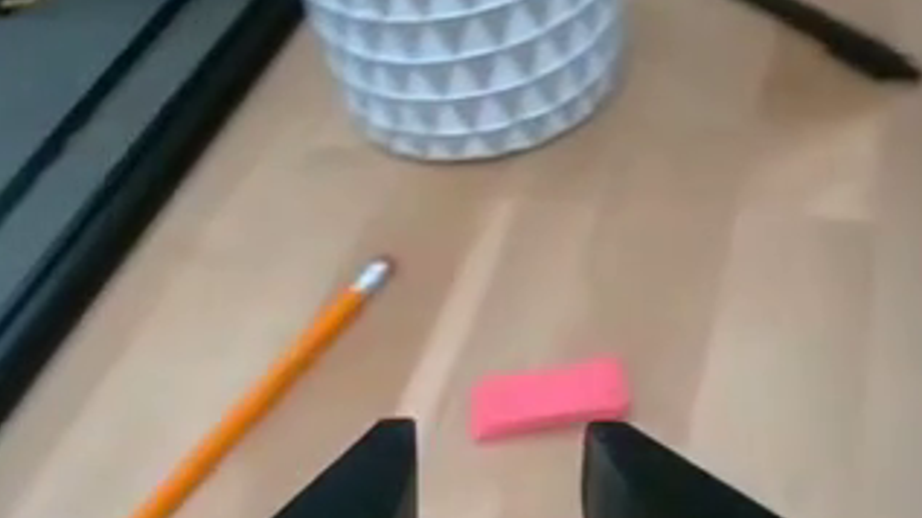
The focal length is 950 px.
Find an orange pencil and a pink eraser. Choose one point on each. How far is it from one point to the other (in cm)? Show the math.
Orange pencil: pixel (196, 467), depth ≈ 31.4 cm
Pink eraser: pixel (571, 394), depth ≈ 30.2 cm
Gap across the image ≈ 12.6 cm
Depth gap = 31.4 − 30.2 = 1.2 cm
Straight-line distance = √(gap across the image² + depth gap²) = √(12.6² + 1.2²) = 12.7 cm
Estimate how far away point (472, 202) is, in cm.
38.1
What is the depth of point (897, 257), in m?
0.318
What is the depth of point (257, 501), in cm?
30.5
